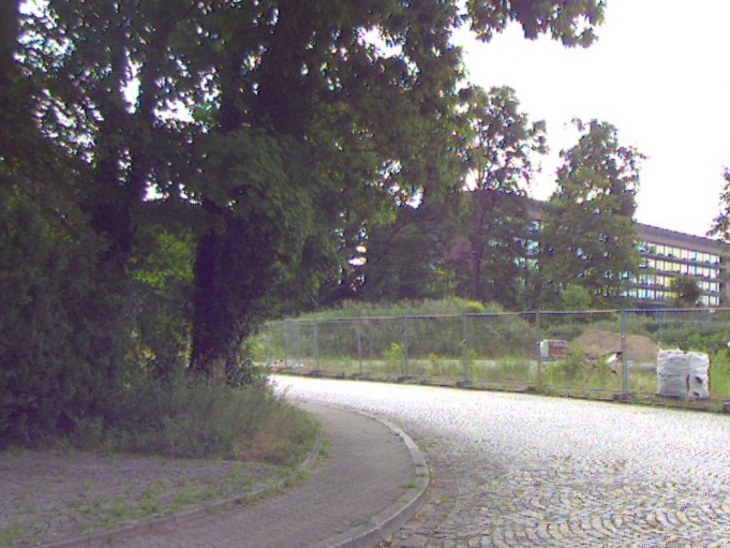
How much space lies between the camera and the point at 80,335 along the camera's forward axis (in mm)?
13471

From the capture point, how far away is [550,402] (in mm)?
20858

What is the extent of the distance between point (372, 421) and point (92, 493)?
8393 millimetres

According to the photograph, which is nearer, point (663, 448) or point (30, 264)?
point (30, 264)

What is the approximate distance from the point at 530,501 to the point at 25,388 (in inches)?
240

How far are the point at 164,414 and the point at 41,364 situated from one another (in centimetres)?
156

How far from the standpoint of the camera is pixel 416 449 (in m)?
13.5

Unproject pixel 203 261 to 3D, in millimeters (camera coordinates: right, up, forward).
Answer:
(-3175, 225, 20722)

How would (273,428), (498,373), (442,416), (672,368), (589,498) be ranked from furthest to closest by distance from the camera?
(498,373)
(672,368)
(442,416)
(273,428)
(589,498)

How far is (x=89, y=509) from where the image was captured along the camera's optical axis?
8.15 m

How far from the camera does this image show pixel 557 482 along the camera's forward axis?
10948mm

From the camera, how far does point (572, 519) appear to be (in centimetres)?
880

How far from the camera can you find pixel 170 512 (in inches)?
328

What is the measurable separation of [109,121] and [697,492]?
828 cm

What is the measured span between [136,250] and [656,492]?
12166 millimetres

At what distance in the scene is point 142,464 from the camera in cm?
1043

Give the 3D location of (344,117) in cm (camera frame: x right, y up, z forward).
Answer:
(-42, 300, 2138)

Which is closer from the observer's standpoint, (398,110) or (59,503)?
(59,503)

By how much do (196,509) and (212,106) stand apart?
567 inches

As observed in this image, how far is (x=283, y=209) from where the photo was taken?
14934 millimetres

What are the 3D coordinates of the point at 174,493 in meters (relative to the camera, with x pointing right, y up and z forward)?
(-1.61, -1.79, 8.81)

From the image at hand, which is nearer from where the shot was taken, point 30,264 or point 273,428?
point 30,264

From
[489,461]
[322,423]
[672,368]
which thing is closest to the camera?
[489,461]
